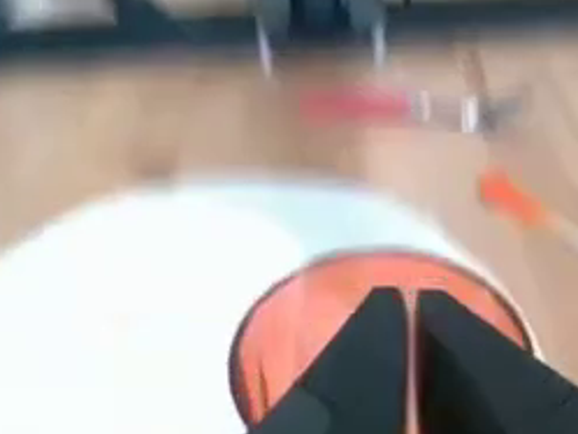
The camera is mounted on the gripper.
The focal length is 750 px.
What depth would a depth sensor at the camera report for point column 386, row 82? 68.0 cm
Is point column 544, row 421 nearer the camera than point column 398, row 184, or is it the reverse? point column 544, row 421
Between point column 472, row 45 and point column 196, row 316, which is nearer the lens? point column 196, row 316
What distance is point column 477, row 133 from the camera at? 60.1 cm
